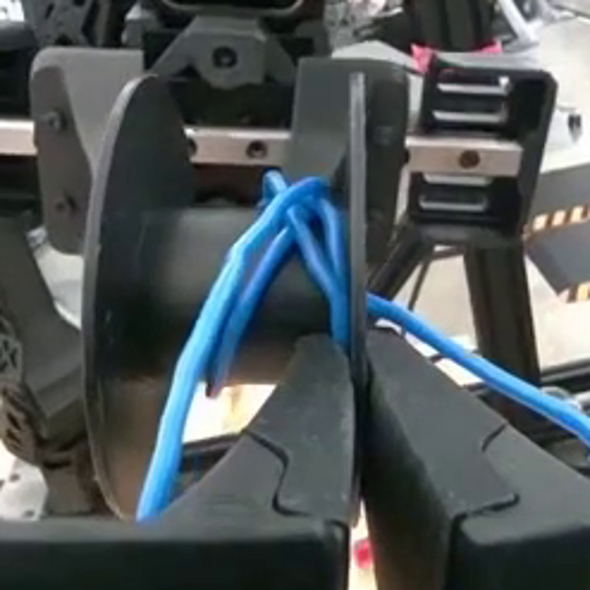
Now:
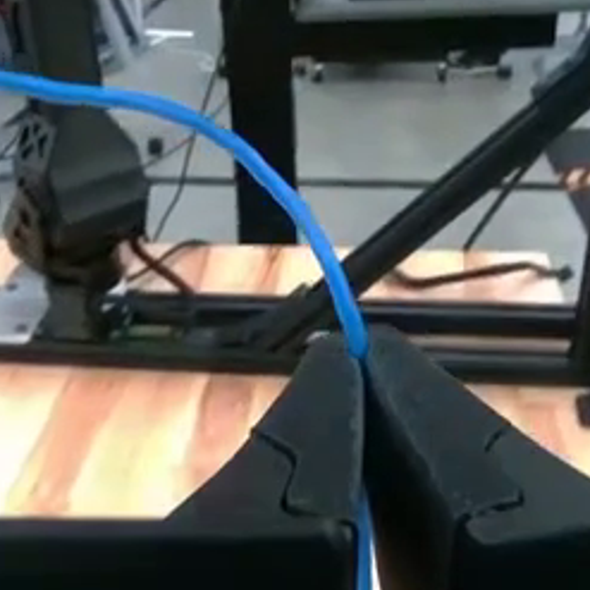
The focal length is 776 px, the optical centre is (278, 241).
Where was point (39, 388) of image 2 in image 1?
hidden
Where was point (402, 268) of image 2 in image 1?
hidden
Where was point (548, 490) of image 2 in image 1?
on the gripper
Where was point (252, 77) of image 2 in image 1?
hidden
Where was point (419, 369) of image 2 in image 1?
on the gripper
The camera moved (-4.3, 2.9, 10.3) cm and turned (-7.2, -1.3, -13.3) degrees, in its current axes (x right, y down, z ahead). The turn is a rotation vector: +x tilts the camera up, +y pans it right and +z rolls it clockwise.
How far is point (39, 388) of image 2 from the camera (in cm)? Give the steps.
Same point in image 1: hidden, so can't triangulate
Depth: about 53.4 cm
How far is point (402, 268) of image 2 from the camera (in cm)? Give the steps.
Same point in image 1: hidden, so can't triangulate
Depth: about 65.1 cm
